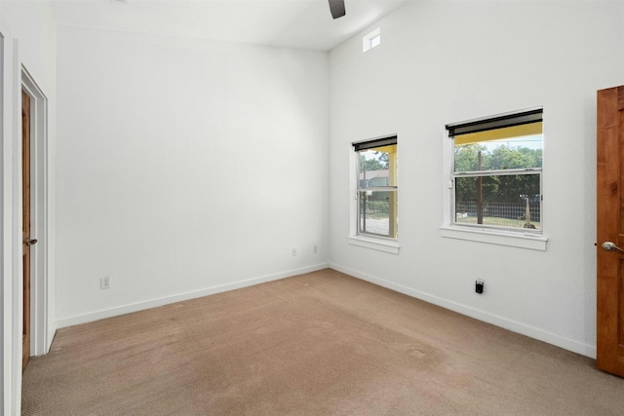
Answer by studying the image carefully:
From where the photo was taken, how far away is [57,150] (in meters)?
3.11

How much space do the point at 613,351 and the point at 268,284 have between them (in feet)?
11.2

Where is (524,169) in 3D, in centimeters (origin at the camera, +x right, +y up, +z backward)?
(188, 35, -290)

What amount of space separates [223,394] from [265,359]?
0.46 m

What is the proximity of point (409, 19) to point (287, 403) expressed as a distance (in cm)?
395

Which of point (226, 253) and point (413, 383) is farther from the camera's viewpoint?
point (226, 253)

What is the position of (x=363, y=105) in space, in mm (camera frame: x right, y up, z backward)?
(692, 1384, -4410)

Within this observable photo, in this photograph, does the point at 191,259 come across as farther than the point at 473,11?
Yes

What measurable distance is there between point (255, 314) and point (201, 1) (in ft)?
10.3

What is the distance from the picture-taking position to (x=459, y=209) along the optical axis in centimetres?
347

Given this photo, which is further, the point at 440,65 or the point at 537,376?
the point at 440,65

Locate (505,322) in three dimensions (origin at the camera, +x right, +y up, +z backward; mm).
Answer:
(1757, -1044, -2961)

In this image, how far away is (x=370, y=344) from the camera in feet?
8.91

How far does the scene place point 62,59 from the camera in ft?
10.3

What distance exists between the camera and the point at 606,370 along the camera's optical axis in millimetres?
2242

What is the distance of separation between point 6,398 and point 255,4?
356 cm

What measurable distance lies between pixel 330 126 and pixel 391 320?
3052mm

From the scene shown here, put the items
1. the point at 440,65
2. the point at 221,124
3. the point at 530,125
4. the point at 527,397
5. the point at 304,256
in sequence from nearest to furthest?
the point at 527,397 → the point at 530,125 → the point at 440,65 → the point at 221,124 → the point at 304,256

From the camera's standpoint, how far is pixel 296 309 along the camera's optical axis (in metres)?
3.52

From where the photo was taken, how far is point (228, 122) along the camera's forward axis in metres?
4.12

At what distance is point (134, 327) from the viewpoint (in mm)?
3125

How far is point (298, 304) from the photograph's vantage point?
12.0 ft

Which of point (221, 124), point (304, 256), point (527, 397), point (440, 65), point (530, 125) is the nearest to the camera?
point (527, 397)
